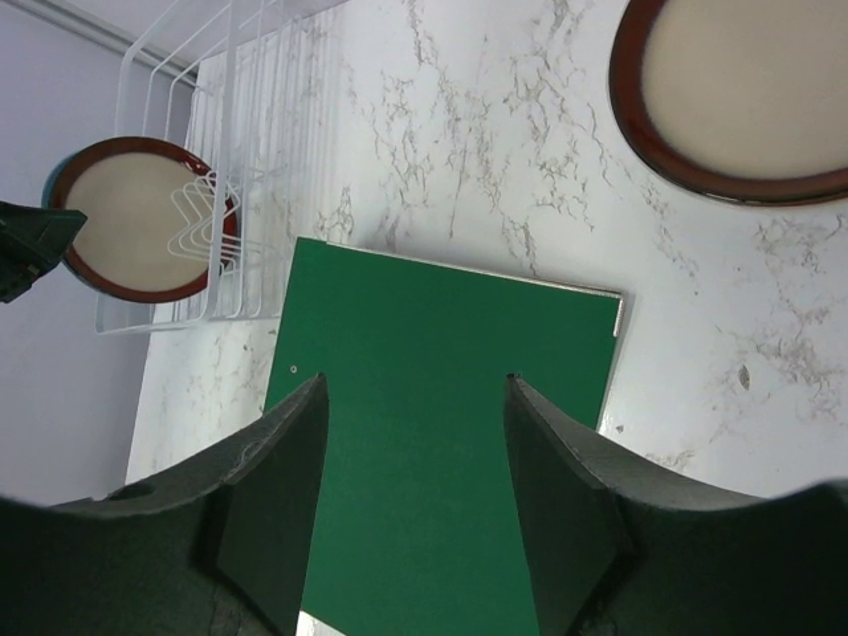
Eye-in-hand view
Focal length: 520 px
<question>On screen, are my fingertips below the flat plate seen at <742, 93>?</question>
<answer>Yes.</answer>
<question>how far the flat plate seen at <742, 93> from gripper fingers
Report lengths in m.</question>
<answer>0.276 meters.</answer>
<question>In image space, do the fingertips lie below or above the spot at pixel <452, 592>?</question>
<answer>Above.</answer>
